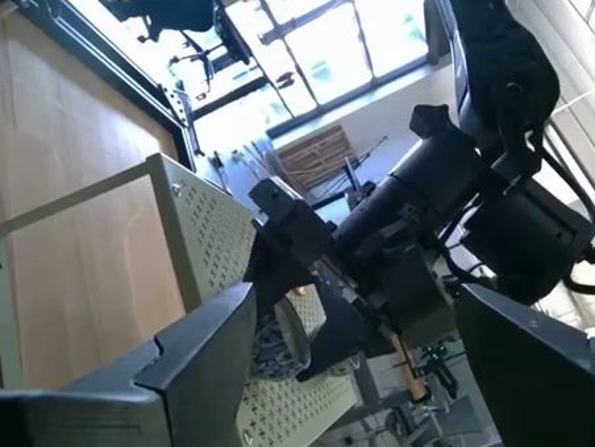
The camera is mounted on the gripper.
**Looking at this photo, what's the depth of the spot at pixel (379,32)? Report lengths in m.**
Approx. 3.545 m

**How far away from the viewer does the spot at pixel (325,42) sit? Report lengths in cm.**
Approx. 354.5 cm

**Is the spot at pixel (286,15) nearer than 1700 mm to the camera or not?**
No

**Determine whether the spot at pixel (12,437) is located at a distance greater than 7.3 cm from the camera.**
No

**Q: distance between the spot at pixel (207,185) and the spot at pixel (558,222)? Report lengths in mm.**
Approx. 273 mm

